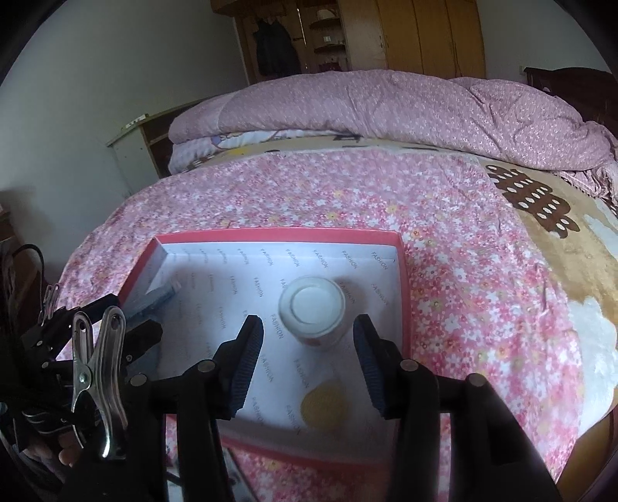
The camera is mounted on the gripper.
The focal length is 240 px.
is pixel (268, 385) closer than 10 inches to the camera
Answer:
yes
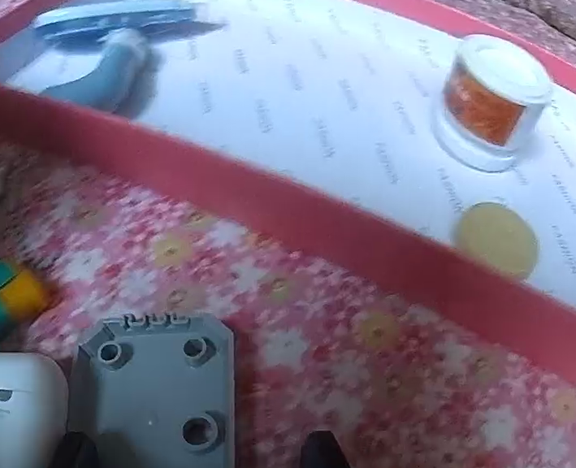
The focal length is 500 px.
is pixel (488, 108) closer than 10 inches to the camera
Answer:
yes
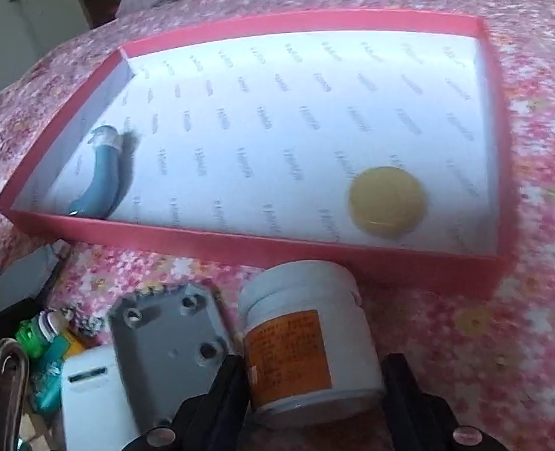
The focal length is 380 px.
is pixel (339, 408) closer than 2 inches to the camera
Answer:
no
